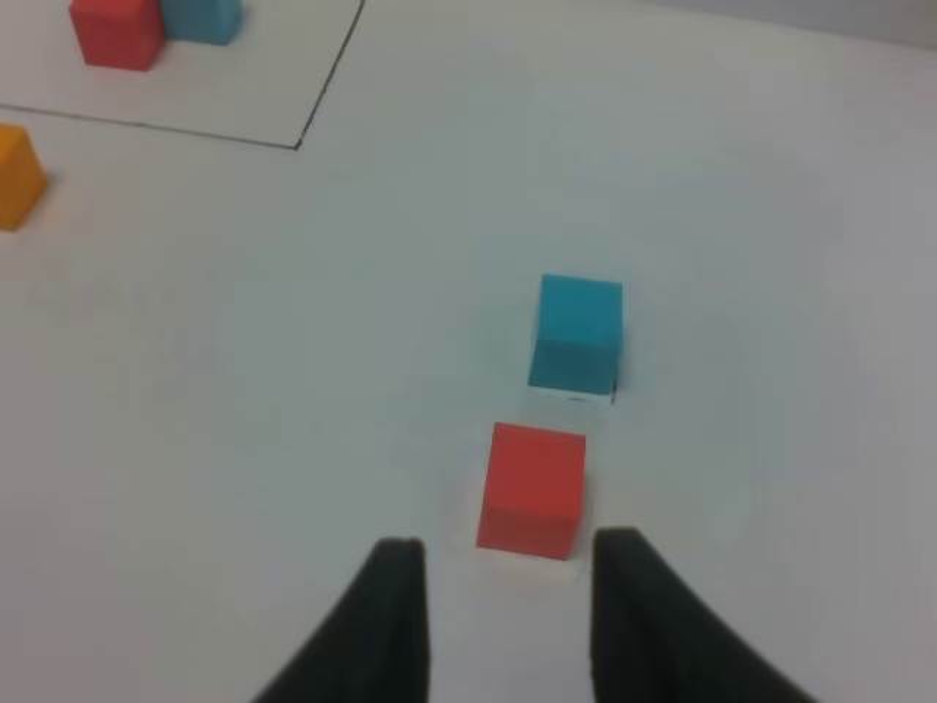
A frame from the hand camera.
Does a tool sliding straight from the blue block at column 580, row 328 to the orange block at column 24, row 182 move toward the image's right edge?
no

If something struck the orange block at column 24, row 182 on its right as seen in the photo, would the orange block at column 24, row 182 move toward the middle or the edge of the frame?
the edge

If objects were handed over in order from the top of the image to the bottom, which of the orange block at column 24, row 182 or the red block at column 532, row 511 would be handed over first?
the orange block

